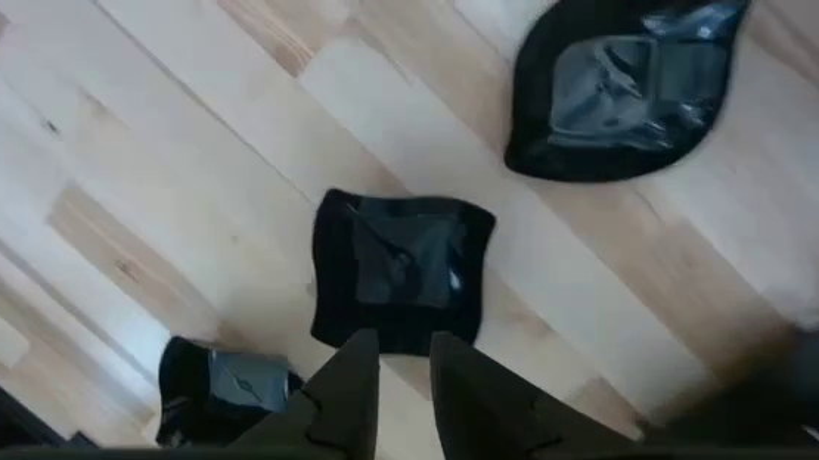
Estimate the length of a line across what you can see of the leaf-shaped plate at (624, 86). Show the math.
Actual size: about 9.2 cm
Edges: (512, 91), (726, 91)
Apparent size = 726 - 512 = 214 px
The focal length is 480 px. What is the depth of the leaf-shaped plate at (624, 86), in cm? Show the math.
Depth = focal length * actual size / apparent size = 480 * 9.2 / 214 = 20.6 cm
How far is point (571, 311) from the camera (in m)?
0.262
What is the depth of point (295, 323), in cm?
29.7
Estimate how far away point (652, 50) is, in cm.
20.0
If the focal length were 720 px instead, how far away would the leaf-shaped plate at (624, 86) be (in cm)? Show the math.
Depth = focal length * actual size / apparent size = 720 * 9.2 / 214 = 31.0 cm
